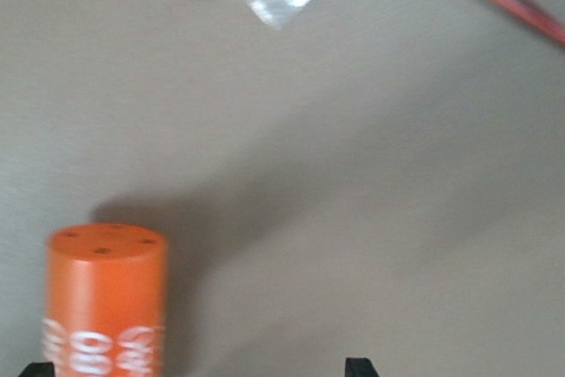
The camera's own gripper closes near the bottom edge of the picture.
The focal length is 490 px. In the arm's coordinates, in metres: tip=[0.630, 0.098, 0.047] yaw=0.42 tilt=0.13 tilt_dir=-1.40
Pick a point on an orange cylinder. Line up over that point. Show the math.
Orange cylinder: pixel (105, 304)
Going straight down, the gripper lands at: (215, 297)
Offset right in the image ~ -0.038 m
Offset up in the image ~ 0.016 m
Image right, in the arm's axes = (cos(yaw), sin(yaw)) = (cos(0.42), sin(0.42)) = (0.913, 0.408)
Image up, in the arm's axes = (-sin(yaw), cos(yaw)) = (-0.408, 0.913)
Move = offset right * image right + offset up * image up = -0.038 * (0.913, 0.408) + 0.016 * (-0.408, 0.913) = (-0.041, -0.001) m
New position = tip + move = (0.630, 0.098) + (-0.041, -0.001) = (0.589, 0.097) m
Length of the move = sqrt((-0.041)**2 + (-0.001)**2) = 0.041 m
Lined up before the move (within 0.02 m)? 0.041 >= 0.02, so no
